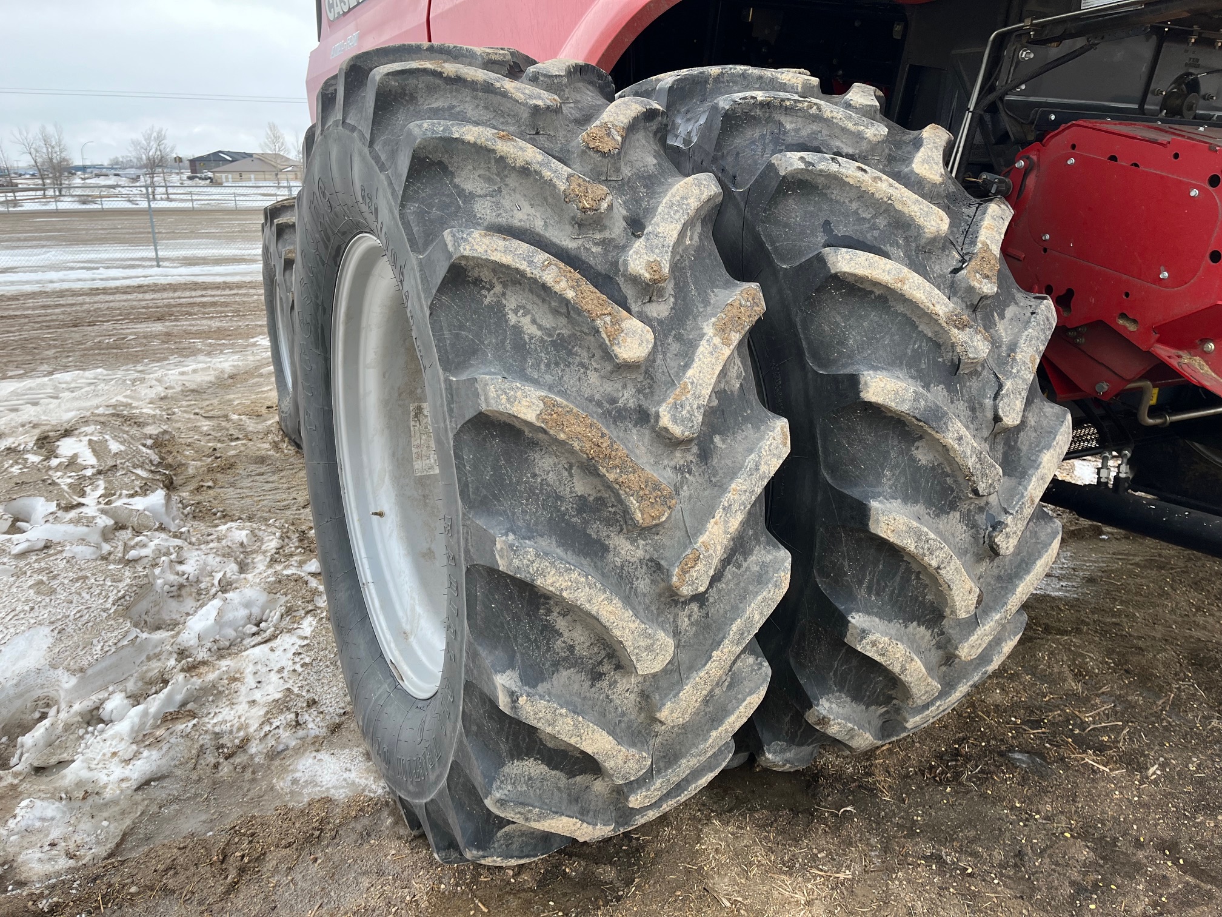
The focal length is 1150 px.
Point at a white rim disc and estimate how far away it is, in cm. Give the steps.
Position in the image: (390, 466)
Opposite edges: (360, 235), (419, 697)
Size in the image = sqrt((419 - 360)^2 + (697 - 235)^2) = 466 px
Physical size ≈ 107.0 cm
Distance = focal length * physical size / size in the image = 1150 * 107.0 / 466 = 264.1 cm
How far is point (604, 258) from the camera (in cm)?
174.1
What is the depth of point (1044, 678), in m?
2.706
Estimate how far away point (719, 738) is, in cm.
184.4
